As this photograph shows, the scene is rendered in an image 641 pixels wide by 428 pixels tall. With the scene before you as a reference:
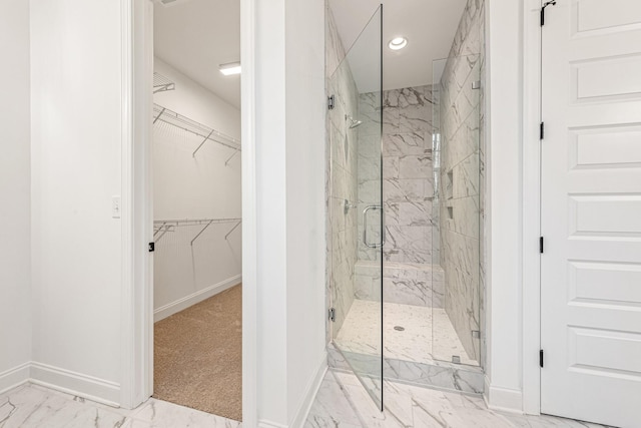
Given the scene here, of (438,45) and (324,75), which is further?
(438,45)

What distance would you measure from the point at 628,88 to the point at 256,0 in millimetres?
1900

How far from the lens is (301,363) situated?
1.55 meters

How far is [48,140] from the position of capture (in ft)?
5.86

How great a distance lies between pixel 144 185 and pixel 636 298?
2.66 m

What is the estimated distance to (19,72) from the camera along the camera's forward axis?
1778 millimetres

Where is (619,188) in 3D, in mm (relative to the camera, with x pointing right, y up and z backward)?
(1514, 127, -1430)

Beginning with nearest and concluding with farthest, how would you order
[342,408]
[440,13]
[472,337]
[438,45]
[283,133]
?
[283,133] < [342,408] < [472,337] < [440,13] < [438,45]

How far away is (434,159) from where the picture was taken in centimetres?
300

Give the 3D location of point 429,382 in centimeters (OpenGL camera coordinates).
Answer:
(69, -107, -179)

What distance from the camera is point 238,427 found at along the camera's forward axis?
144 cm

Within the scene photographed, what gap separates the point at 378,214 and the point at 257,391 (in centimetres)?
111

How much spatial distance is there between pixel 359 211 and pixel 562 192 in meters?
1.11

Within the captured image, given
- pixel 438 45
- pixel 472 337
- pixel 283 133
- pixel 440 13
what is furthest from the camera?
pixel 438 45

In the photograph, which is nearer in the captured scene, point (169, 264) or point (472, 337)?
point (472, 337)

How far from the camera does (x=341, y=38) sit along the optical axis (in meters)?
2.56

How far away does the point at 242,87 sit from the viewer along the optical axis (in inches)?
53.1

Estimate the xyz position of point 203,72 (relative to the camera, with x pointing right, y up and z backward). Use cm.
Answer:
(-133, 161, -321)

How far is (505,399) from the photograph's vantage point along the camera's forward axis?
62.1 inches

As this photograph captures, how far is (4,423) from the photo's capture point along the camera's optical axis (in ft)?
4.80

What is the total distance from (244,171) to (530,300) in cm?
167

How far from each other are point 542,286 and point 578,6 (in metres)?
1.49

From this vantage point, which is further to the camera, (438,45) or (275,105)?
(438,45)
